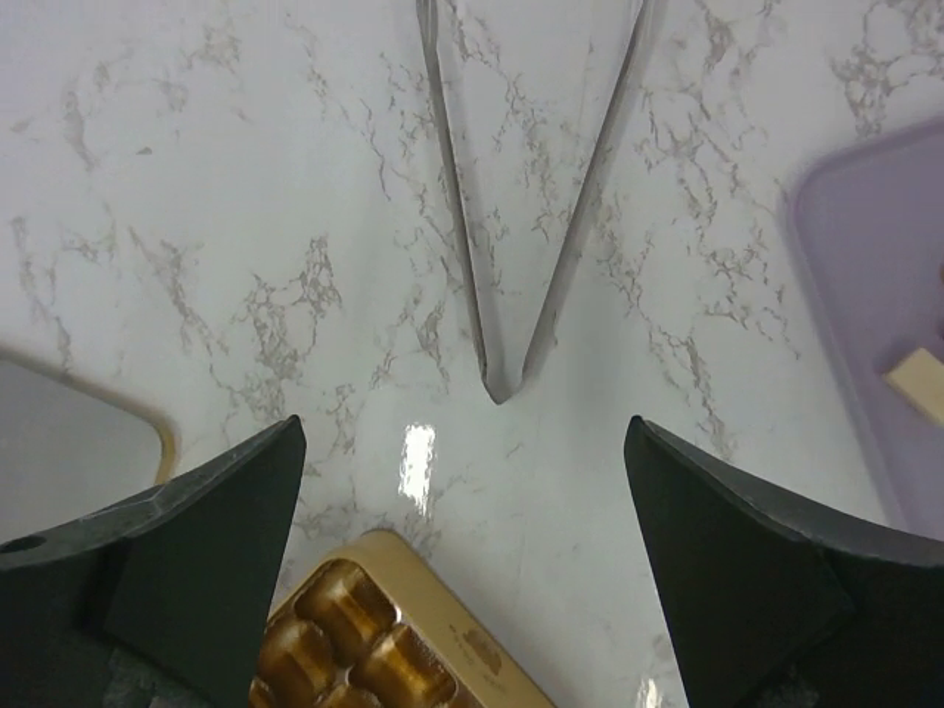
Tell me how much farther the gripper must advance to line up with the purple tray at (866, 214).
about 16.7 centimeters
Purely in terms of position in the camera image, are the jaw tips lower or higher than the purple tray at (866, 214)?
lower
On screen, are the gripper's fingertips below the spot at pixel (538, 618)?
no
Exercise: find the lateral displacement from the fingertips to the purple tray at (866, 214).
right 21.1 centimeters
